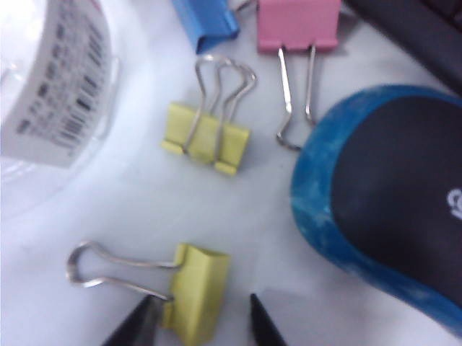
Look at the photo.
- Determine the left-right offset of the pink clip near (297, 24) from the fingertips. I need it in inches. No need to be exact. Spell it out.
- Right: one inch
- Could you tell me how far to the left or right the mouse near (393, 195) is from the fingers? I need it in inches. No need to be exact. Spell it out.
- Right: two inches
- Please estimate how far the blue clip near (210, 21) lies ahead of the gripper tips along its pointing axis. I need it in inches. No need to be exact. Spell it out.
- Two inches
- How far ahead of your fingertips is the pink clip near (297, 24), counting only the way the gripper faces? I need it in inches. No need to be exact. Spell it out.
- Two inches
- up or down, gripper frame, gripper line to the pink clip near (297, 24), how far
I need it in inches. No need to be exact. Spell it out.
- Up: three inches
